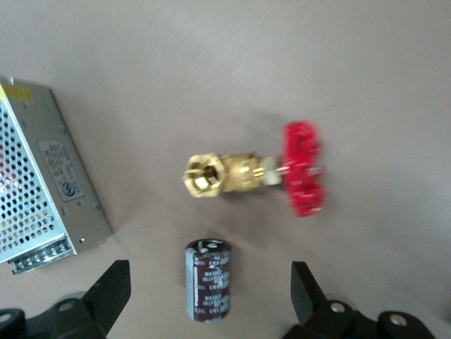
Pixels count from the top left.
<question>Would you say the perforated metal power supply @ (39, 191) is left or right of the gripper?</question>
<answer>left</answer>
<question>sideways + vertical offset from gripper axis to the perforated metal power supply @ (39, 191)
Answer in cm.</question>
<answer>left by 12; up by 5</answer>
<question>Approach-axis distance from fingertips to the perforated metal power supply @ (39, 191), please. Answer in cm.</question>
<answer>2</answer>
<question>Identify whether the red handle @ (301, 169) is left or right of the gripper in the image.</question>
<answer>right</answer>
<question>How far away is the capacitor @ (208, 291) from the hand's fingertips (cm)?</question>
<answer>2</answer>
